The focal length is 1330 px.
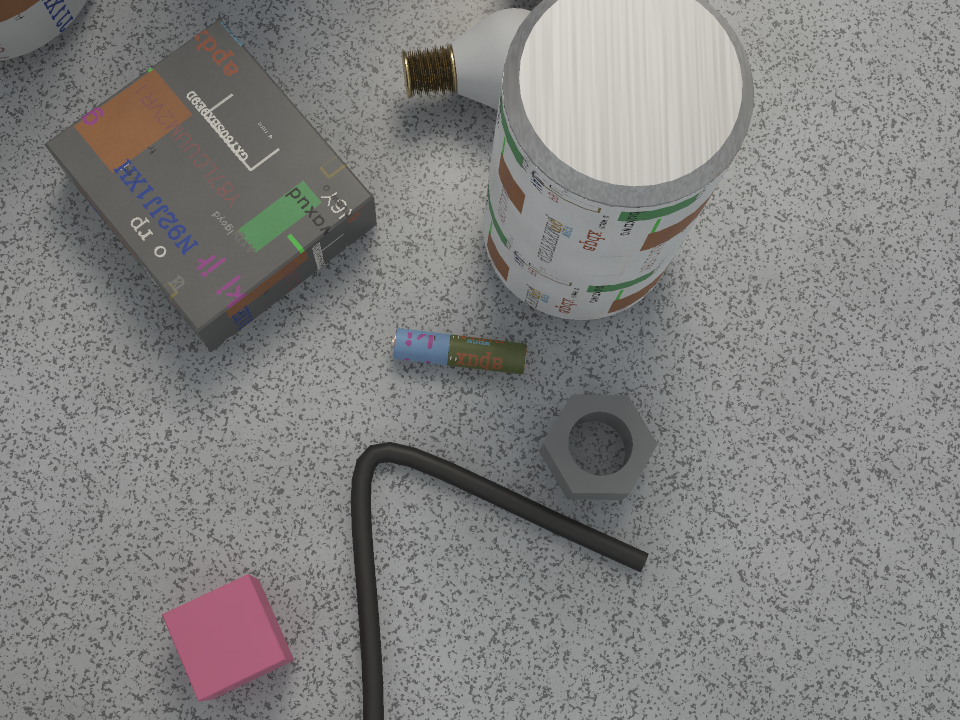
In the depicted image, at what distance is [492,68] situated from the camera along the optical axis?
0.441 m

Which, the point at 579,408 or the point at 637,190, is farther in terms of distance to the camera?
the point at 579,408

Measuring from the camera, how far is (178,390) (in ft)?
1.452

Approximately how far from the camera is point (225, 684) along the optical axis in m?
0.394

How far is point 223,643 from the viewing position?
397 mm

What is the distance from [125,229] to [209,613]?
12.5 centimetres

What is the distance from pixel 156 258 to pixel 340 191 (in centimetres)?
6.2

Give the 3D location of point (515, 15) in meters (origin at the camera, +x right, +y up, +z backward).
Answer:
(0.012, 0.115, -0.443)

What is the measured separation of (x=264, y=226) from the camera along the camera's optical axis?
16.80 inches

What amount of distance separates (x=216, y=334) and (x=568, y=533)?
0.132 m

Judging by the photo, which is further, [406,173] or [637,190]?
[406,173]

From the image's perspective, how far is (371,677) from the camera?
1.370 ft

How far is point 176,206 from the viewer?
0.427 meters

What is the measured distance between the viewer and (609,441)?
445 millimetres

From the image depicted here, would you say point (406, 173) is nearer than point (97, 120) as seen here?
No

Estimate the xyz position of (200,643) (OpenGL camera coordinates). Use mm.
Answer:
(-84, -85, -397)

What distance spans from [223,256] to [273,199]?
0.081 feet
